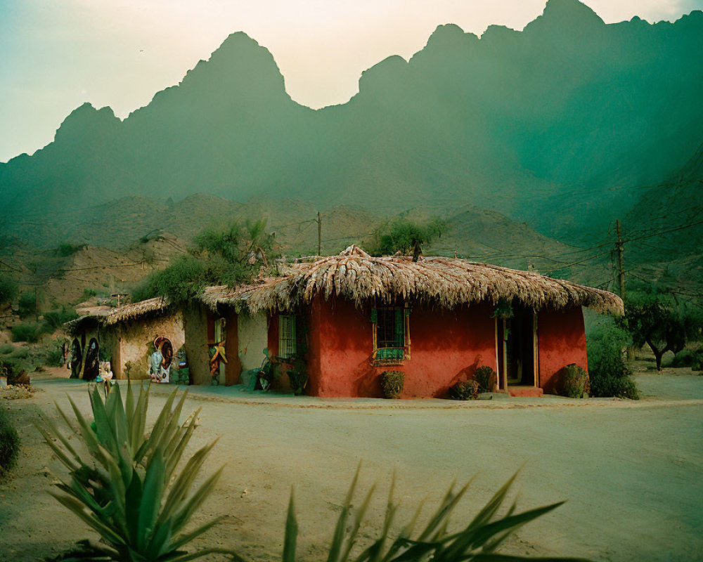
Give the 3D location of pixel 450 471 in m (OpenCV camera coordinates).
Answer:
(1.03, 1.99, 5.97)

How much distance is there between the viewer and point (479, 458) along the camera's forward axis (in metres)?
6.59

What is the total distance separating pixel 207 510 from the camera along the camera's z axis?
4.94m

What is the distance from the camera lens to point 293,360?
13.9 metres

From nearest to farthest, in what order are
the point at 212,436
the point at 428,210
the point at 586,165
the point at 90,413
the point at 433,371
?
the point at 212,436, the point at 90,413, the point at 433,371, the point at 428,210, the point at 586,165

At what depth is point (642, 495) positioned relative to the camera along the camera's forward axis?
17.5 ft

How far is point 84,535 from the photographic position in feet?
14.2

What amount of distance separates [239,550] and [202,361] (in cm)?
1483

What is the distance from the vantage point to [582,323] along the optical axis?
15.1 metres

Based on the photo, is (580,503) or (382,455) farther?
(382,455)

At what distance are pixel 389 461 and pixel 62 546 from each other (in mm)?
3397

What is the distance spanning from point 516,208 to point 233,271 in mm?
49715

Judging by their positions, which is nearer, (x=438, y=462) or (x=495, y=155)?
(x=438, y=462)

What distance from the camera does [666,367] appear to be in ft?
82.7

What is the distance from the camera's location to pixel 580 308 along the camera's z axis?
1494cm

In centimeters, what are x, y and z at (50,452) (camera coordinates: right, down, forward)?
(-352, 201, 670)

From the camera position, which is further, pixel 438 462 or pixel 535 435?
pixel 535 435

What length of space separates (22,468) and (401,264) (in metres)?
9.23

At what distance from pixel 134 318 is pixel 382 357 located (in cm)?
1062

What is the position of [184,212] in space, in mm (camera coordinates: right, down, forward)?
(-16805, -6899, 57625)

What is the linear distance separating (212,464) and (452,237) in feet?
142

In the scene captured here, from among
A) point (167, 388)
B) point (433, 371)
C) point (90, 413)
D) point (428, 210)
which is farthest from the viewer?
point (428, 210)

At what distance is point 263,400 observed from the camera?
12359 mm
